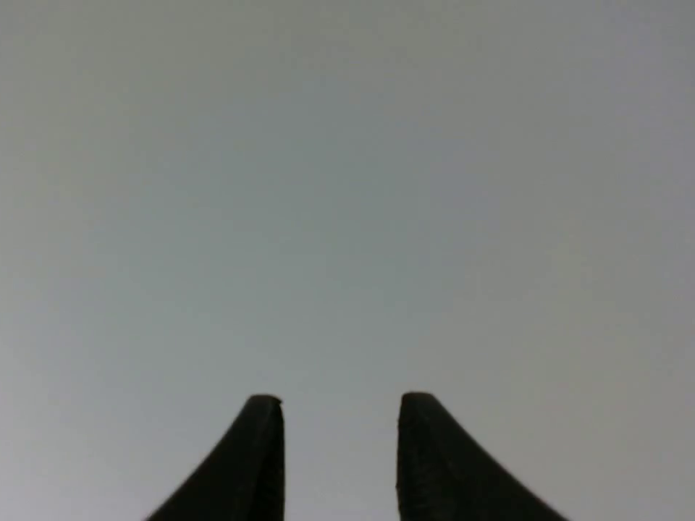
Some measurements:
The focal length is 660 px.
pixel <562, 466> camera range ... 40 centimeters
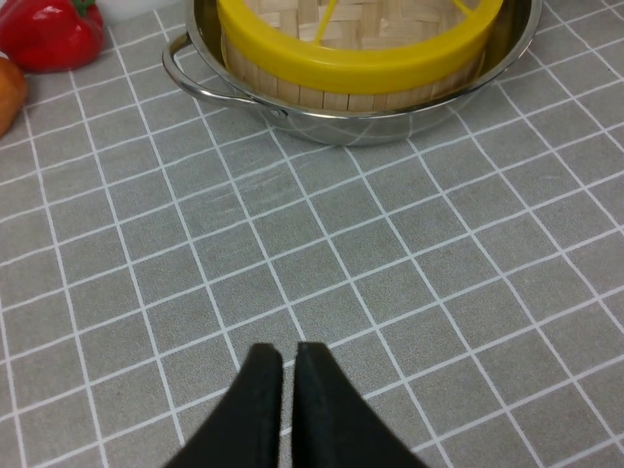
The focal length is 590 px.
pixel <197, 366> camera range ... 38 centimeters
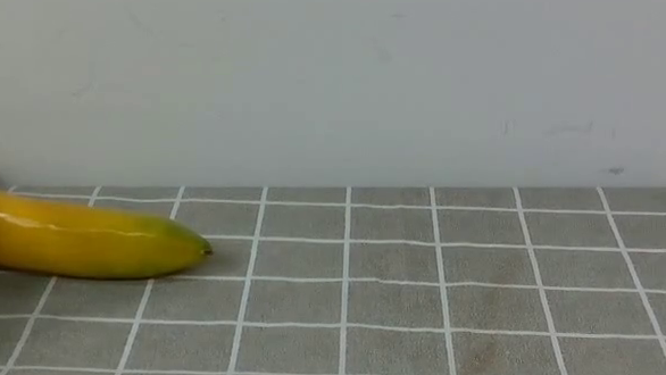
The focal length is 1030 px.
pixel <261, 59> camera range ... 57 centimeters
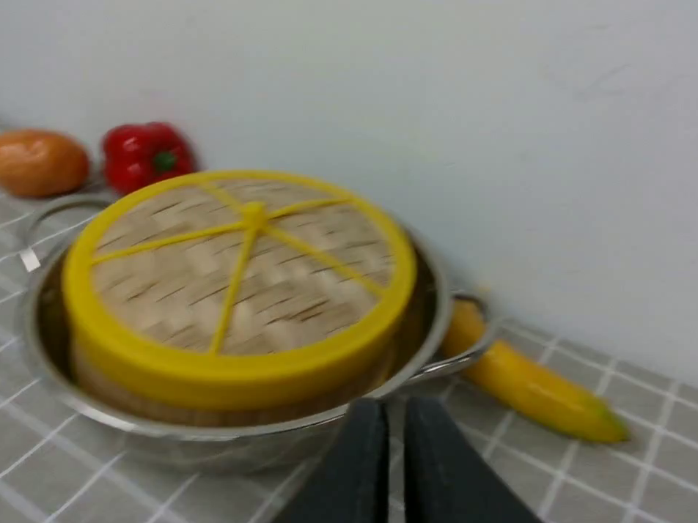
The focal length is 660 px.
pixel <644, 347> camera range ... 53 centimeters
